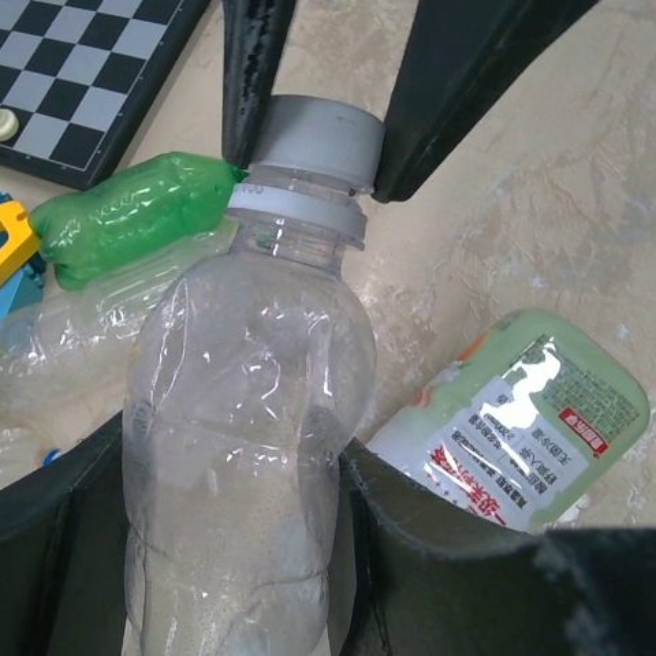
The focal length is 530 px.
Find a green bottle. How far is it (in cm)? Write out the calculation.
Location: (171, 197)
Edge pixels: (123, 171), (157, 249)
Apparent size = sqrt((157 - 123)^2 + (249 - 171)^2) = 85 px
Real size ≈ 5.4 cm
Depth = focal length * real size / apparent size = 530 * 5.4 / 85 = 33.7 cm
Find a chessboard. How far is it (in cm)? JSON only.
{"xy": [79, 69], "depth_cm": 42.6}
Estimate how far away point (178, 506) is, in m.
0.097
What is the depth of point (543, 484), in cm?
22.2
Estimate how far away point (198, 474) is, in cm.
9.6
